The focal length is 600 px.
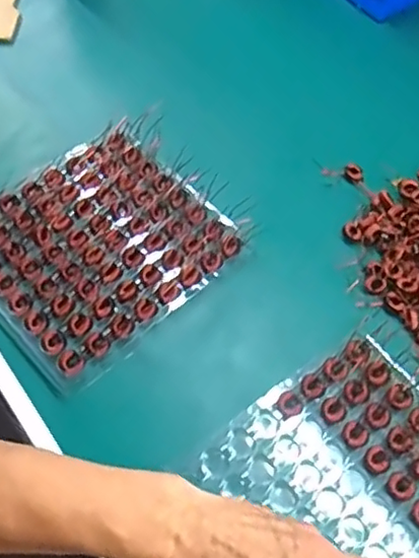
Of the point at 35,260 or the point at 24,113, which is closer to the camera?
the point at 35,260

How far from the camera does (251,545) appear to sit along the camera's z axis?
333 mm

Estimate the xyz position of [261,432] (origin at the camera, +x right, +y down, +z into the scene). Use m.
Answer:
(0.055, 0.163, 0.635)

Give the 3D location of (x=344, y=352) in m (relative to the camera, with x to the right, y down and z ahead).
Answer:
(0.153, 0.083, 0.671)

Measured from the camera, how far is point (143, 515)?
1.094 feet

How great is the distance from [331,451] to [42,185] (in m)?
0.50

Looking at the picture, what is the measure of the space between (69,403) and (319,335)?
0.28 m

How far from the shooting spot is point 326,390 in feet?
2.15

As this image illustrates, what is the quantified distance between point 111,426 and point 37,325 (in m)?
0.15

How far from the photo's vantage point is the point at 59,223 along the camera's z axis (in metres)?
0.78

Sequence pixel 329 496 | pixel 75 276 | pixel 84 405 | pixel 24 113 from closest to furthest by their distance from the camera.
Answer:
pixel 329 496, pixel 84 405, pixel 75 276, pixel 24 113

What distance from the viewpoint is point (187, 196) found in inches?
30.94

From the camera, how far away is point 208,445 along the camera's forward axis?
62.9cm

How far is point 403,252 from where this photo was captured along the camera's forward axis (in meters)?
0.74

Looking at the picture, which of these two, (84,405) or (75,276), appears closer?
(84,405)

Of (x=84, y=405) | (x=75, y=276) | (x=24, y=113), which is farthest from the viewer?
(x=24, y=113)

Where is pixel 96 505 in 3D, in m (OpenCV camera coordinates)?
(-0.060, 0.122, 0.332)

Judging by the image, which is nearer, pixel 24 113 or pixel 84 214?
pixel 84 214

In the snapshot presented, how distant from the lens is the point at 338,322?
698 mm

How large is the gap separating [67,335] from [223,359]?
0.18 m

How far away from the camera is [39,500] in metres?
0.33

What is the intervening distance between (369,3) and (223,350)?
0.69m
